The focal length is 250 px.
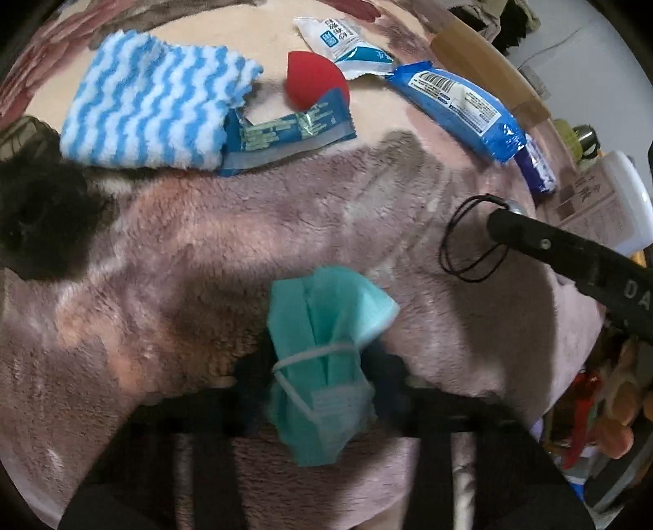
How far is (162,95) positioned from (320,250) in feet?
0.403

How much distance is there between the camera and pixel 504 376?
13.6 cm

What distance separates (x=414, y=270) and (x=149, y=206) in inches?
5.82

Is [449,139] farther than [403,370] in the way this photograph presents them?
Yes

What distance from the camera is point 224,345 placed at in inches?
4.36

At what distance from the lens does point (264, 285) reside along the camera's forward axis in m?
0.122

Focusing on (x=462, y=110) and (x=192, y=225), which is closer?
(x=192, y=225)

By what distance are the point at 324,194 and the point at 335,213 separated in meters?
0.012

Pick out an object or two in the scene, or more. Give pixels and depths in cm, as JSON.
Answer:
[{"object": "floral blanket", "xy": [204, 253], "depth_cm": 11.3}, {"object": "folded green mask", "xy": [323, 359], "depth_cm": 9.0}]

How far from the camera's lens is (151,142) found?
0.260 ft

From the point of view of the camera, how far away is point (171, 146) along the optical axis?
0.275 feet

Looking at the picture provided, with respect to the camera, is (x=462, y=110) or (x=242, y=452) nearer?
(x=242, y=452)

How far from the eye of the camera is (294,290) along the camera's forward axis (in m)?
0.112

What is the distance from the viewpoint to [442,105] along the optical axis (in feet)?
0.485

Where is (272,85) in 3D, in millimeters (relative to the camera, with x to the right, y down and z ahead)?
(-36, -126, 133)

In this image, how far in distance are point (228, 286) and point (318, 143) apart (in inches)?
3.46

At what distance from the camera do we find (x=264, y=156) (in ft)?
0.366

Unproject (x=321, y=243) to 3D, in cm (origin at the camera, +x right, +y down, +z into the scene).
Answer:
(-0.2, -1.5, 13.2)
